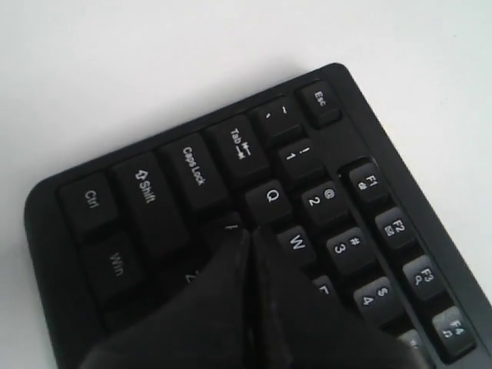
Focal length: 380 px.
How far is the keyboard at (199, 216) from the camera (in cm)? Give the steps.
Real span ≈ 15.1 cm
Opposite edges: (24, 216), (436, 216)
Span in pixels = 436 − 24 = 412 px
Distance = focal length × real span ÷ span in pixels = 380 × 15.1 ÷ 412 = 13.9 cm
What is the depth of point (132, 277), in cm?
12.8
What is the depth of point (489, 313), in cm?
13.6
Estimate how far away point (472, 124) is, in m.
0.182
